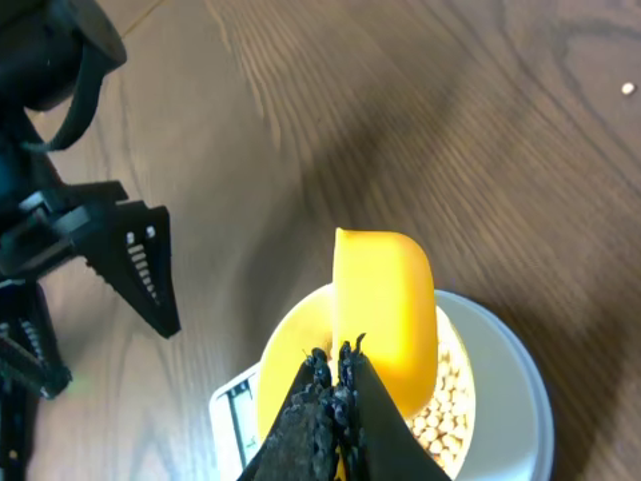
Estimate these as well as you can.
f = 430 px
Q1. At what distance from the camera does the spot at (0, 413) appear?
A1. 17.7 inches

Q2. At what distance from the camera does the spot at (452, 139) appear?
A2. 13.6 inches

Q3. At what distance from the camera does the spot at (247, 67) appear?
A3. 21.1 inches

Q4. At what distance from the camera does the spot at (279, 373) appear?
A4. 9.9 inches

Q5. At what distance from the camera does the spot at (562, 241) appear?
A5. 10.8 inches

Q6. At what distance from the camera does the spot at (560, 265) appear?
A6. 10.6 inches

